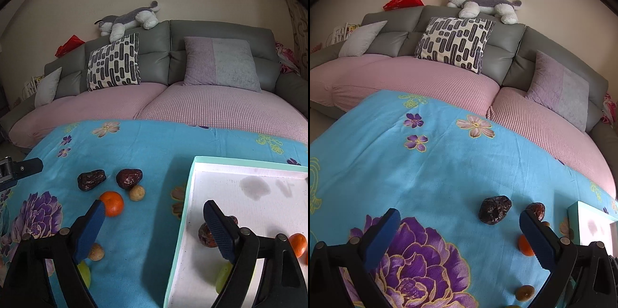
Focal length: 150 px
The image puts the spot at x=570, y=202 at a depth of 247mm.
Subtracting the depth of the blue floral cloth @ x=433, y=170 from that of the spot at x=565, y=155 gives 172mm.
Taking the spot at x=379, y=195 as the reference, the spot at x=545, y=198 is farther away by 77mm.
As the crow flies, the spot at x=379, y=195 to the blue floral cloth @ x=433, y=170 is 86mm.
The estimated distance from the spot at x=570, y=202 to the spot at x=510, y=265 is 209mm.
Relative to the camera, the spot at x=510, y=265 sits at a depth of 142mm.
